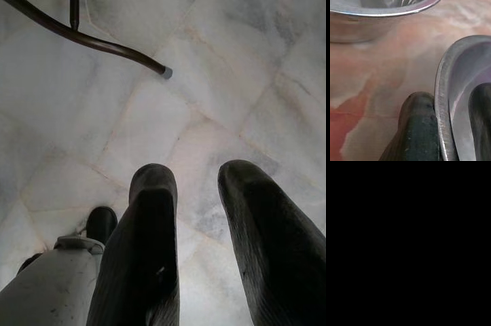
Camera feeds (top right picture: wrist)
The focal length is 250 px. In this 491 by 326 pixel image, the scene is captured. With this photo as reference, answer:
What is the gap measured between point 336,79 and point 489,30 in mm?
159

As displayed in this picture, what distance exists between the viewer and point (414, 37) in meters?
0.191

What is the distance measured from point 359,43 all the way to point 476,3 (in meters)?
0.155

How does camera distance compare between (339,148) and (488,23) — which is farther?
(488,23)

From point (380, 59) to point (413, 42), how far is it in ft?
0.112

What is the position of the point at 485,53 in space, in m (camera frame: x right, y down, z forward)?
(0.049, -0.017, 0.153)

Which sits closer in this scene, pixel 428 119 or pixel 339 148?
pixel 428 119

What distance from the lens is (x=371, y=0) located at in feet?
0.616

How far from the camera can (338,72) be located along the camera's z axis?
148 mm

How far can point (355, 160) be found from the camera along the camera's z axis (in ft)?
0.388

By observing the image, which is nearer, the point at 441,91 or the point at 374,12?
the point at 441,91

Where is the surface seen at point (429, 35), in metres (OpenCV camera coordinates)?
(0.016, -0.036, 0.198)

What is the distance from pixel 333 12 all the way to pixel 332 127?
0.055 m

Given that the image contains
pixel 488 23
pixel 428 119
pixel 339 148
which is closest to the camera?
pixel 428 119

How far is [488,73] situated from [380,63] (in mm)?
73

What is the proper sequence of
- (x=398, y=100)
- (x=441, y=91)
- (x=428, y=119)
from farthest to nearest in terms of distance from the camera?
(x=398, y=100)
(x=441, y=91)
(x=428, y=119)

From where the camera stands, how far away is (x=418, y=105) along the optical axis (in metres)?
0.086

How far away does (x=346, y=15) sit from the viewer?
0.386ft

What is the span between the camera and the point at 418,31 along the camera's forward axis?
0.197m

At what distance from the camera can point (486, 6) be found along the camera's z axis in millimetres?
267

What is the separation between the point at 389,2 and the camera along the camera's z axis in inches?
7.45

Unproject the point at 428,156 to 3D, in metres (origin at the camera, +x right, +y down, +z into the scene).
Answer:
(0.005, 0.020, 0.062)

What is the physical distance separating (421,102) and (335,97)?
0.214ft
